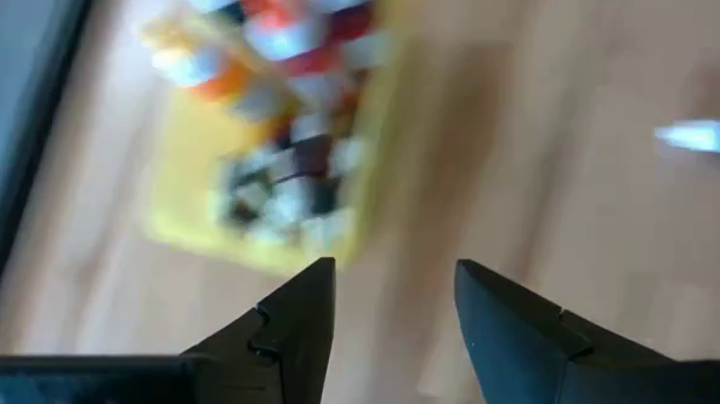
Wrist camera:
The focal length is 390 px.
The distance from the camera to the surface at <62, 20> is 34.8 cm.
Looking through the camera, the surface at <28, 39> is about 36.5 cm away.
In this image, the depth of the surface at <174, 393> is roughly 3.5 cm.
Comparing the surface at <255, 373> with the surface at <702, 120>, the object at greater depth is the surface at <702, 120>.
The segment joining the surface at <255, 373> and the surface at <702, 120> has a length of 28.3 cm.
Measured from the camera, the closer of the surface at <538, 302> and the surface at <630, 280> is the surface at <538, 302>.
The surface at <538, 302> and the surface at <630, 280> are 19.1 cm apart.
